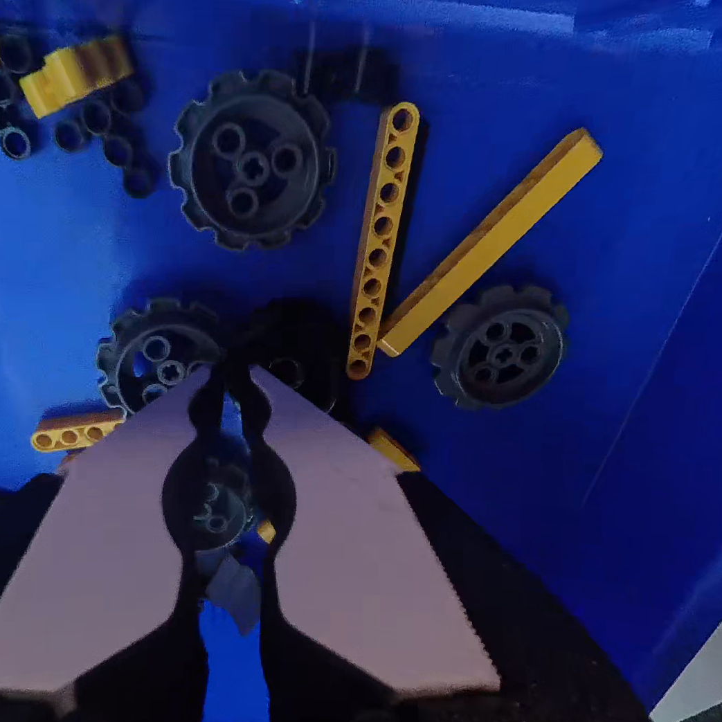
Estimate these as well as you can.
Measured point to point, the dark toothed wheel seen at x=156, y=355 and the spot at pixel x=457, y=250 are 0.09 m apart.
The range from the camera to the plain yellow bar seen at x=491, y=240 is 0.16 m.
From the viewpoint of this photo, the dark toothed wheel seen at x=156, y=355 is 0.15 m away.
